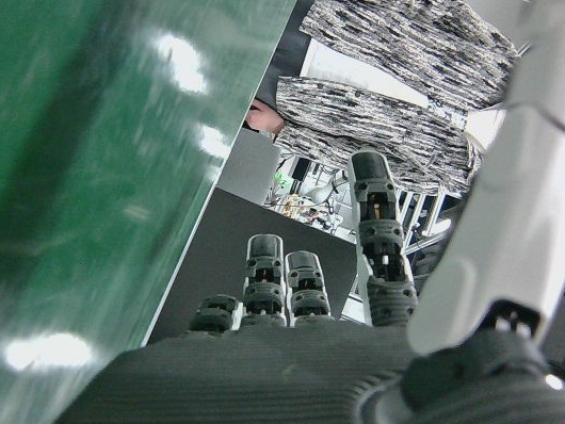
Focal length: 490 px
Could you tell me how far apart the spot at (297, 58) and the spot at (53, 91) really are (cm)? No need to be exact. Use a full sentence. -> distance from the spot at (297, 58) to the spot at (53, 91) is roughly 121 cm
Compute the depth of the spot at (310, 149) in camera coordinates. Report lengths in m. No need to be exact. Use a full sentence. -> The distance between the lens and the spot at (310, 149) is 1.33 m.
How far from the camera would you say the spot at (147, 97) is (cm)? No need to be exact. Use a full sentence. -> In camera coordinates, the spot at (147, 97) has a depth of 12 cm.
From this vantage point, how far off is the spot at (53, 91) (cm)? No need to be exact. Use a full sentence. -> Along the camera's viewing axis, the spot at (53, 91) is 8 cm out.
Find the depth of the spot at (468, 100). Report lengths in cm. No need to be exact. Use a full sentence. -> The camera is separated from the spot at (468, 100) by 117 cm.
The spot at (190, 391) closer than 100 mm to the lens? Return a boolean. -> True
